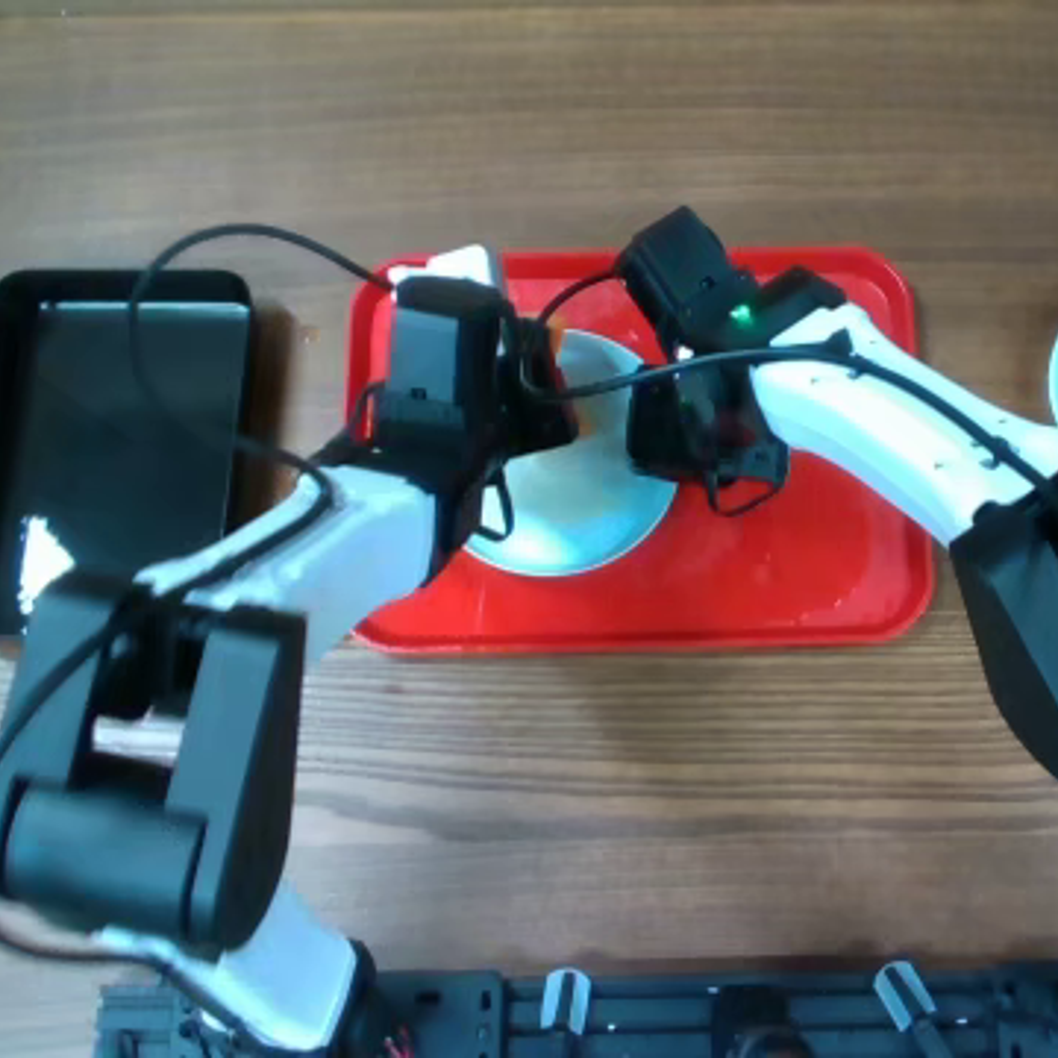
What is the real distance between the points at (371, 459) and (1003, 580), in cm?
33.2
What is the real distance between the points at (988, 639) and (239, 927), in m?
0.301
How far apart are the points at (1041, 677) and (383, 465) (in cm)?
33.9
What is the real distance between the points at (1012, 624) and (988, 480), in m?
0.062
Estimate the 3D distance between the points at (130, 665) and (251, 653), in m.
0.067
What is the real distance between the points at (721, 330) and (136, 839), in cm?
36.1
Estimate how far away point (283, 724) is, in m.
0.478
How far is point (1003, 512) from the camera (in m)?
0.513
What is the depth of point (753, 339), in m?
0.657
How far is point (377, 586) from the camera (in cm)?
61.7
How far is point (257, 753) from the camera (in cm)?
45.8
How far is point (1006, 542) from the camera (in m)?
0.502
